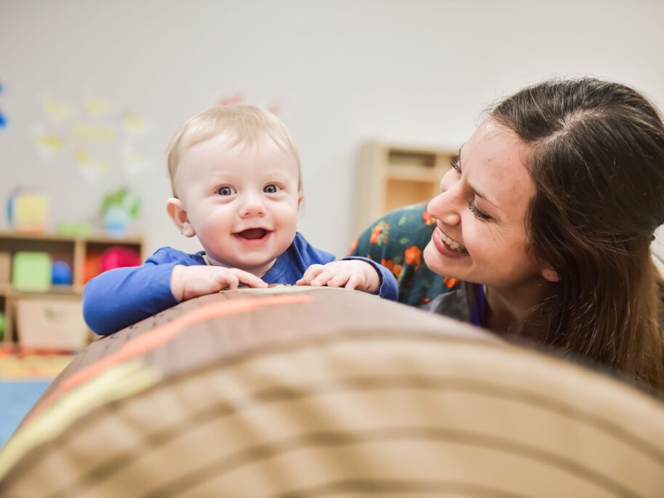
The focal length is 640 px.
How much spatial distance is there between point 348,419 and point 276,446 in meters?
0.05

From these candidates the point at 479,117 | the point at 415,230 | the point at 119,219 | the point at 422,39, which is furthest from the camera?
the point at 422,39

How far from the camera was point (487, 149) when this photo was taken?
106 cm

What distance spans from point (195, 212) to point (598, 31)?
4746 mm

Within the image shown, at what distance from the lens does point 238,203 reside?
963 millimetres

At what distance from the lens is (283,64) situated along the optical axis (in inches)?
169

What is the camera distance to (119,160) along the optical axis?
4.03 meters

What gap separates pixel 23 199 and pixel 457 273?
3.34 meters

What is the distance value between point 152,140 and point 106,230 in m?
0.64

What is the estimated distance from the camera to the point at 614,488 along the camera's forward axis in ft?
1.30

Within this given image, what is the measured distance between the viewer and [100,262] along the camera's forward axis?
3861 millimetres

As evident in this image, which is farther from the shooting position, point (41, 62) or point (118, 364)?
point (41, 62)

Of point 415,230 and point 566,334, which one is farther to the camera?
point 415,230

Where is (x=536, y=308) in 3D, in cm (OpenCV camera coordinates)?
(36, 11, 113)

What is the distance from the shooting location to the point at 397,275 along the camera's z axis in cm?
148

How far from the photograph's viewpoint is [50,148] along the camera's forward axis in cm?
393

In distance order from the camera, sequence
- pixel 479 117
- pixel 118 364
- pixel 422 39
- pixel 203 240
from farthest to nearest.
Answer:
pixel 422 39
pixel 479 117
pixel 203 240
pixel 118 364

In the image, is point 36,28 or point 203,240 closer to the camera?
point 203,240

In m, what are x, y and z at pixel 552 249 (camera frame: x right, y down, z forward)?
(0.36, 0.00, 1.04)

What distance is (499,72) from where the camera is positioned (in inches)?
186

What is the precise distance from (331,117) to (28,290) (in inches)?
87.8

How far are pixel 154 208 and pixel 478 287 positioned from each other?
3.14 metres

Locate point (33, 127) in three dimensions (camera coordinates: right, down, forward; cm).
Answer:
(-184, -75, 390)
